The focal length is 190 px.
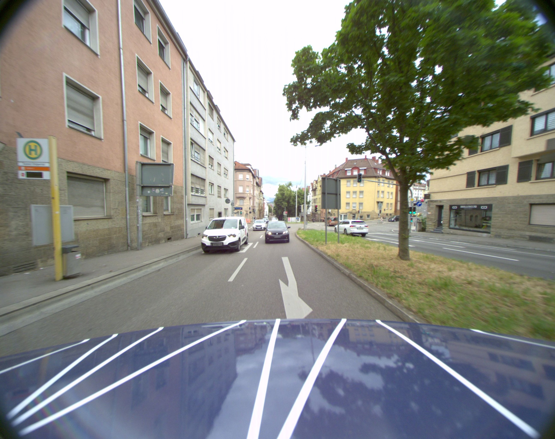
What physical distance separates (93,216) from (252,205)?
165 ft

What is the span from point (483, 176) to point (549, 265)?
50.4 feet

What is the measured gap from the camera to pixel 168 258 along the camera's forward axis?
26.6ft

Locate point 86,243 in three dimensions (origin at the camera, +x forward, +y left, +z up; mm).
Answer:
(6854, 6770, -758)

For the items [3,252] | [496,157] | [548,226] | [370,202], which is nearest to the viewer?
[3,252]

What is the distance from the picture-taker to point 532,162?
1381 centimetres

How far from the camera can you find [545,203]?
13099 mm

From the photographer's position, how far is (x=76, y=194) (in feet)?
22.1

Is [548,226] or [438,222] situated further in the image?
[438,222]

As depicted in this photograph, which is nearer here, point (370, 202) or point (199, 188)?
point (199, 188)

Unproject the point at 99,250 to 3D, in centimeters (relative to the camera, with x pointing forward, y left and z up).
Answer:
(737, 678, -107)

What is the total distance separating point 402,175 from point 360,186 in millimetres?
53622

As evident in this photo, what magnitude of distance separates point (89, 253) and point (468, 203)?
89.8 feet

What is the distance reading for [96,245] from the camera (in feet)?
23.8

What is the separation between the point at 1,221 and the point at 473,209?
2815 cm

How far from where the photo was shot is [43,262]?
5.59 m

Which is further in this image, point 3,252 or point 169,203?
point 169,203

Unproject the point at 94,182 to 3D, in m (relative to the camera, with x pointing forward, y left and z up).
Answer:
(7.37, 6.95, 1.49)

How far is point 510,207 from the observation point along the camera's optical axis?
49.4ft

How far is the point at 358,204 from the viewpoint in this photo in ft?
182

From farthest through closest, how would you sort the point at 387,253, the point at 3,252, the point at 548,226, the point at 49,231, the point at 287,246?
the point at 548,226 > the point at 287,246 > the point at 387,253 > the point at 3,252 > the point at 49,231

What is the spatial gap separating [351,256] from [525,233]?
54.2 ft

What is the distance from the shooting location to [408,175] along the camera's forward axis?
5.81 metres
